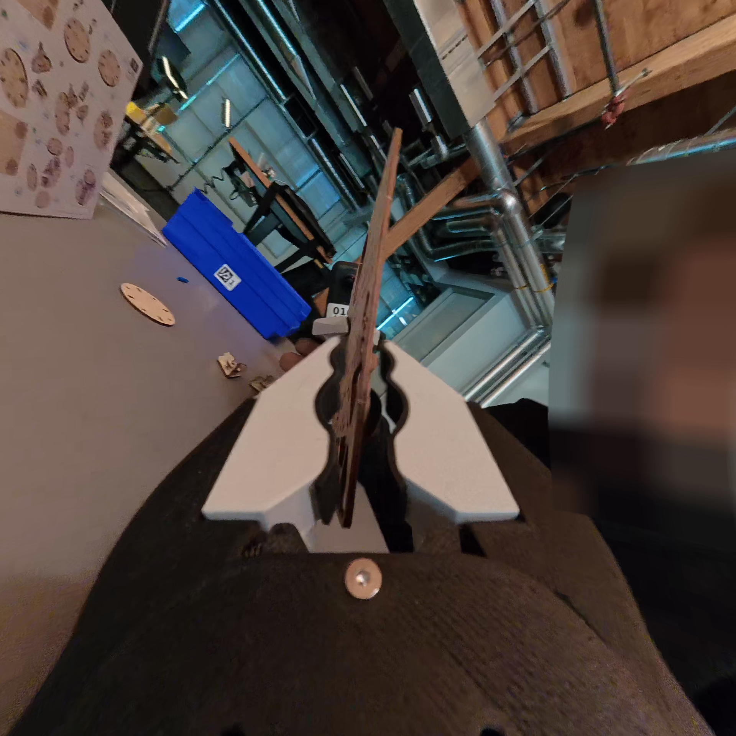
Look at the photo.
1. Give the depth of the spot at pixel <462, 68> relative to the camera.
224.3 centimetres
2. What is the depth value of the spot at pixel <155, 307>?
30.8 centimetres
3. What's the camera's distance to the spot at pixel <538, 145>?
238.3 centimetres
4. Between the spot at pixel <538, 145> and the spot at pixel <577, 113>, how far is it?
27.7 centimetres
